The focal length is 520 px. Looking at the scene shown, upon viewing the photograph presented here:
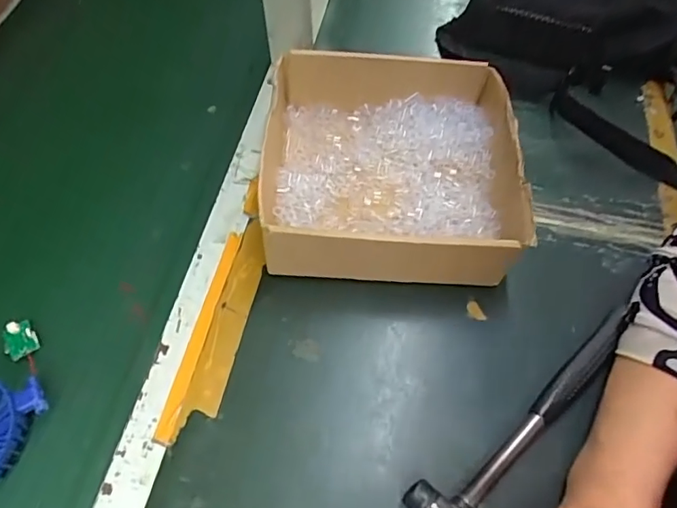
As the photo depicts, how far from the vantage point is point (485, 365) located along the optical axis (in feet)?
1.333

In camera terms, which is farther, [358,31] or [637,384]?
[358,31]

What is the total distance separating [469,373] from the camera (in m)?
0.403

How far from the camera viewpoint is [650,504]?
1.016ft

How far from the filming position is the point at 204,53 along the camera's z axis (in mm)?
607

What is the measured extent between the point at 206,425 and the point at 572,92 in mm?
483

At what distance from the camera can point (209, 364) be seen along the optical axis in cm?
39.8

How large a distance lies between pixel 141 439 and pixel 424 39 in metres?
0.669

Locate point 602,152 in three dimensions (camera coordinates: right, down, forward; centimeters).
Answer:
(26.5, -10.2, 51.8)

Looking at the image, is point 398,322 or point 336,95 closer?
point 398,322

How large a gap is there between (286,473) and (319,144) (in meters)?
0.295

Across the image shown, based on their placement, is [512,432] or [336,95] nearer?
[512,432]

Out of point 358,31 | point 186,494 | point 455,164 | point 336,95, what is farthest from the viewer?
point 358,31

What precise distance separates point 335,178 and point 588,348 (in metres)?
0.253

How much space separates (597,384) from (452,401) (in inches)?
4.19

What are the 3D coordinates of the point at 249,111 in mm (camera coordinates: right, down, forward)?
(-104, -167, 603)

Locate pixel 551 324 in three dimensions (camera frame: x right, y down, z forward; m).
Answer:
(0.175, 0.058, 0.424)

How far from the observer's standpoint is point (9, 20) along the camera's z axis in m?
0.627

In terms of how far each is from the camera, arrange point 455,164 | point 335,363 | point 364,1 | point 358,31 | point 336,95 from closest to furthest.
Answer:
point 335,363, point 455,164, point 336,95, point 364,1, point 358,31

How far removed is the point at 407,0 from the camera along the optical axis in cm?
67.0

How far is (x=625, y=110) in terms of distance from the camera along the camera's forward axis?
0.542 m

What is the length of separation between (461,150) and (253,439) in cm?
31.2

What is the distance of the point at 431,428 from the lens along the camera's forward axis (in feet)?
1.233
